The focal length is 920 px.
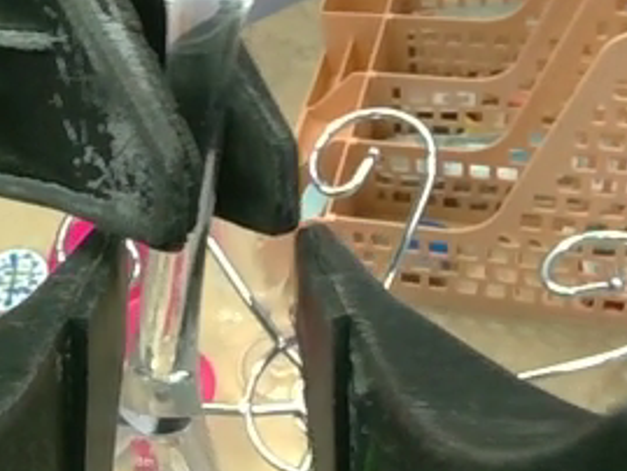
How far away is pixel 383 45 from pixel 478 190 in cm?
17.5

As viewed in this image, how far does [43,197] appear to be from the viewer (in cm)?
13.3

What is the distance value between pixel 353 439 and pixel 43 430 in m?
0.035

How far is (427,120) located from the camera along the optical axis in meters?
0.801

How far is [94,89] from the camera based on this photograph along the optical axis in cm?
11.8

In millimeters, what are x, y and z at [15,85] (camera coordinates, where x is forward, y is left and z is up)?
(137, 46, 23)

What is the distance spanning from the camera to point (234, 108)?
11.8 cm

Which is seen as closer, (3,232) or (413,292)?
(413,292)

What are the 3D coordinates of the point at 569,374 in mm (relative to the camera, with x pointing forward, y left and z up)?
(680, -179, -96)

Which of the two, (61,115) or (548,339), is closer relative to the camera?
(61,115)

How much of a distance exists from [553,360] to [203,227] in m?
0.603

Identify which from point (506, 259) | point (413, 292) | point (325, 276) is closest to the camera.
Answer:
point (325, 276)

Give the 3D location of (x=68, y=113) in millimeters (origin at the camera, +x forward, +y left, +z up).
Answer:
(126, 35, 17)

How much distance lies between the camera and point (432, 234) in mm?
663

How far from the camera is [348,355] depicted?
0.344 feet

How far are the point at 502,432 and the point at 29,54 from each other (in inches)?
3.68

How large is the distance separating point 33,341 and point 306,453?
579 mm

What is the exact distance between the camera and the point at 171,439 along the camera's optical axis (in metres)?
0.142

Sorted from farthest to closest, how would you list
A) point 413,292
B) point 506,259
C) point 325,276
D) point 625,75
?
1. point 413,292
2. point 506,259
3. point 625,75
4. point 325,276

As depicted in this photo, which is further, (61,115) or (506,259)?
(506,259)

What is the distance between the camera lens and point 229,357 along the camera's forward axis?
706 mm

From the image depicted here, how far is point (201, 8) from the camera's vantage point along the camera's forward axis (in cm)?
11.5

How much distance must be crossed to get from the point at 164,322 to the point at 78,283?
0.019m
